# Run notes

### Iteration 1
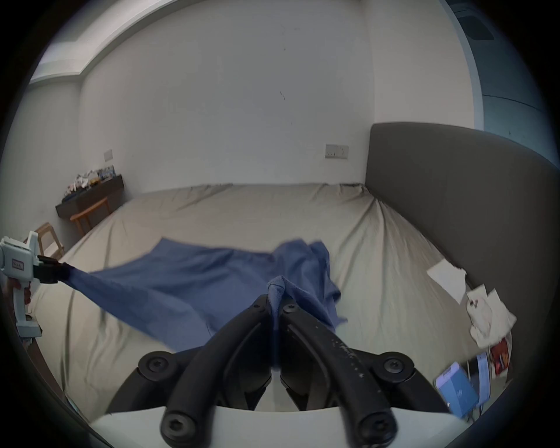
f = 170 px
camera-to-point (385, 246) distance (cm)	52.7
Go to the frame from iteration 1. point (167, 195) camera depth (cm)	109.2
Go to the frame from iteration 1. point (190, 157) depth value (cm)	110.5

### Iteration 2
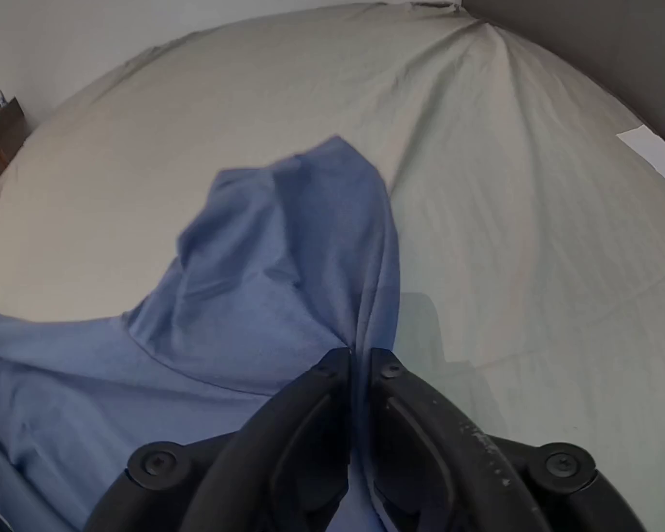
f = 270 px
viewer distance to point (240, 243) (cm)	16.7
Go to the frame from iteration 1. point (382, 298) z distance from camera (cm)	34.3
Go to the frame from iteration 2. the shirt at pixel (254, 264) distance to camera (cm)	16.2
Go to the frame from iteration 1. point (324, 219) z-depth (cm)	71.0
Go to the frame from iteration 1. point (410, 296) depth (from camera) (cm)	33.1
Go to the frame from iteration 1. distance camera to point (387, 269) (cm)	42.9
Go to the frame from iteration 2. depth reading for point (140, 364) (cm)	14.2
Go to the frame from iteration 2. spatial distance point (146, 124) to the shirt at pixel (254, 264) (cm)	34.8
